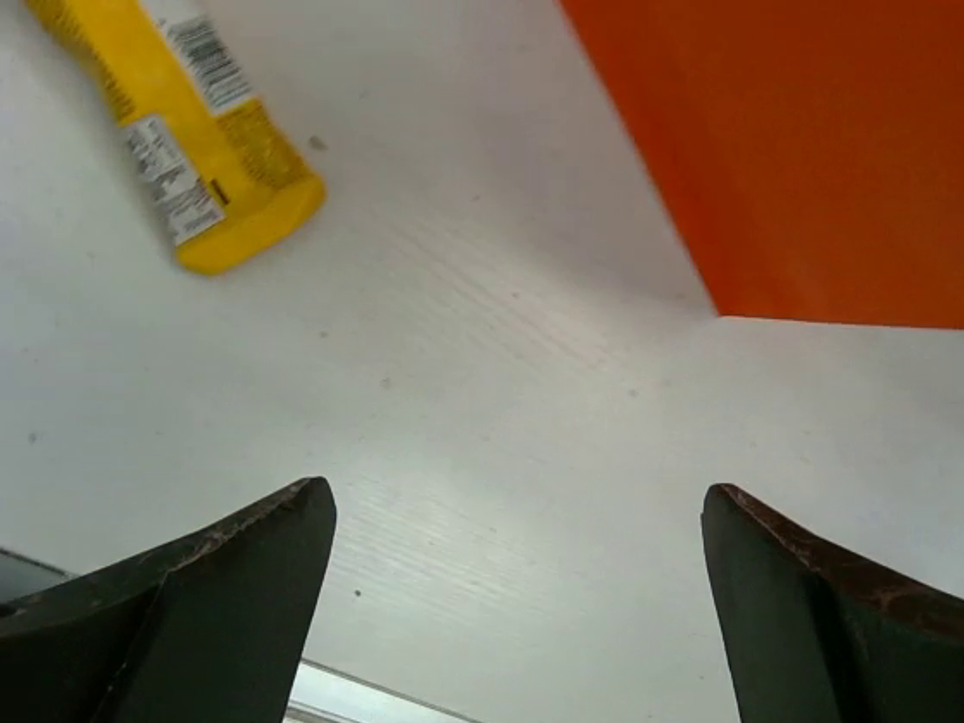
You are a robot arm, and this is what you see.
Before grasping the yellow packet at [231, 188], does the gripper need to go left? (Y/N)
Y
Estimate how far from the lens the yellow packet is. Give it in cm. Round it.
Estimated at 26 cm.
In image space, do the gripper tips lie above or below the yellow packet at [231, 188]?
The gripper tips appear below the yellow packet at [231, 188] in the camera image.
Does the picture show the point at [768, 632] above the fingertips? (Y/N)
N.
